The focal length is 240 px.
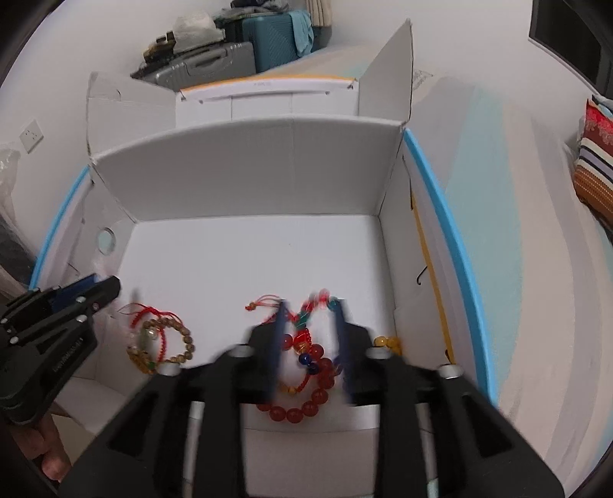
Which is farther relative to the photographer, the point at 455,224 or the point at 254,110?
the point at 254,110

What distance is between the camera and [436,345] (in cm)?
12.4

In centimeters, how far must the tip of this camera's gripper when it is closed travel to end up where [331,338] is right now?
7.9

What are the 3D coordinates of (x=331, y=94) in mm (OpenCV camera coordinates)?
(33, -271, 347)

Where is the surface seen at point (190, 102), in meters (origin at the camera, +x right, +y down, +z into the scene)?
(-0.229, -0.275, 0.336)

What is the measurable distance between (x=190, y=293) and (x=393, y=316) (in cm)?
20.1

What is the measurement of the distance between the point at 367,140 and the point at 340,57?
0.908m

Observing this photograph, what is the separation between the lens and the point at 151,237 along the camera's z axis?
25.2cm

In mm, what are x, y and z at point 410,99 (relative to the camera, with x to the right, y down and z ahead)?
(81, -126, 156)

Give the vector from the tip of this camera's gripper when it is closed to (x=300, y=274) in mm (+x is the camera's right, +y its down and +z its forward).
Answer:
(-13, -12, 98)

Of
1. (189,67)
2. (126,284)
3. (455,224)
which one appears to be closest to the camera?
(455,224)

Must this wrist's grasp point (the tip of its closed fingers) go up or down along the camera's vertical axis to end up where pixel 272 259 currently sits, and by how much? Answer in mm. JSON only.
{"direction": "up", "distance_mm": 27}

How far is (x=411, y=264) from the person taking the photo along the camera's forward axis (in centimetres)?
17.1

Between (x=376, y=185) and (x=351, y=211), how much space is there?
0.152ft

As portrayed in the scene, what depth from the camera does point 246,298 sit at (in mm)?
214

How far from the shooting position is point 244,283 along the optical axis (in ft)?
0.729

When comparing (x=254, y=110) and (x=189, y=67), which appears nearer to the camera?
(x=254, y=110)

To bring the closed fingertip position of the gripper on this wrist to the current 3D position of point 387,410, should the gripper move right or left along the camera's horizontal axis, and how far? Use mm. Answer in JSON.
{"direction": "right", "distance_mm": 18}

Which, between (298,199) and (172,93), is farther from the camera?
(172,93)

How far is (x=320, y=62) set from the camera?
0.708 m

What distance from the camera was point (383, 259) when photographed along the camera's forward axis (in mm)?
236

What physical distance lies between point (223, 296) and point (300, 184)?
0.435 feet

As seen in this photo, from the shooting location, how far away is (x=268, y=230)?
256 mm

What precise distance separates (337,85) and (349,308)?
0.366 meters

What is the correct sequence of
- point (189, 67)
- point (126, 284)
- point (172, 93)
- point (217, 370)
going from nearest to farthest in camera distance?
point (217, 370)
point (126, 284)
point (172, 93)
point (189, 67)

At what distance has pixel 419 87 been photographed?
63.0cm

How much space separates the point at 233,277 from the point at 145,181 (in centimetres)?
15.1
